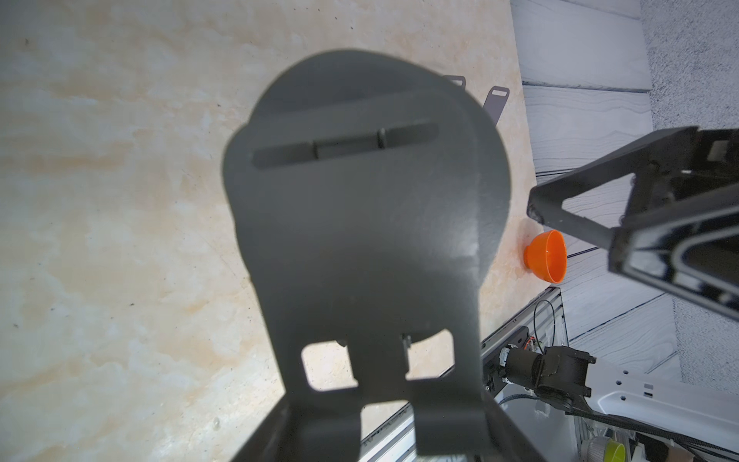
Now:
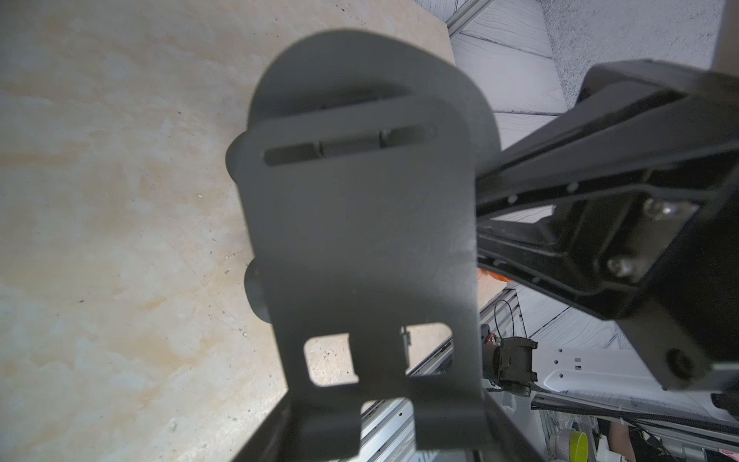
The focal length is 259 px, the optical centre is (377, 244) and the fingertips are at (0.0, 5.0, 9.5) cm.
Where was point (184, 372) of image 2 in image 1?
[226, 372]
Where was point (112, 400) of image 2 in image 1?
[162, 398]
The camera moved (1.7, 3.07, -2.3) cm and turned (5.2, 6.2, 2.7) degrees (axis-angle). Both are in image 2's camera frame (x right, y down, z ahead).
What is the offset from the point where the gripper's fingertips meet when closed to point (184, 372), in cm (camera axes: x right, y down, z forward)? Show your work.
Same point in image 1: (226, 372)
Lens distortion: small
With the camera's turn undone = (226, 372) rotated by (-5.2, -6.2, -2.7) degrees = (184, 423)
Disparity in y = 423 − 372 = 51 px
Pixels from centre = 423 − 244 = 179 px
Depth = (focal length × move down − pixels from centre × move ahead) ÷ disparity = (259 × 3.07 − 179 × (-2.3)) ÷ 51 = (795.13 − (-411.7)) ÷ 51 = 1206.83 ÷ 51 = 23.7 cm
Right of the camera ≈ -17.8 cm
Down from the camera ≈ 10.9 cm
Offset = (right, down, depth) − fingertips = (-17.8, 10.9, 23.7) − (0.0, 5.0, 9.5) = (-17.8, 5.9, 14.2) cm
Is that point where the fingertips would close? no
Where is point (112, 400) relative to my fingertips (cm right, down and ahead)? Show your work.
Same point in image 1: (162, 398)
Lens distortion: small
With the camera's turn undone = (162, 398) rotated by (-5.2, -6.2, -2.7) degrees = (102, 464)
Disparity in y = 464 − 400 = 64 px
Pixels from centre = 464 − 244 = 220 px
Depth = (focal length × move down − pixels from centre × move ahead) ÷ disparity = (259 × 3.07 − 220 × (-2.3)) ÷ 64 = (795.13 − (-506)) ÷ 64 = 1301.13 ÷ 64 = 20.3 cm
Right of the camera ≈ -21.0 cm
Down from the camera ≈ 11.4 cm
Offset = (right, down, depth) − fingertips = (-21.0, 11.4, 20.3) − (0.0, 5.0, 9.5) = (-21.0, 6.4, 10.8) cm
Is that point where the fingertips would close? no
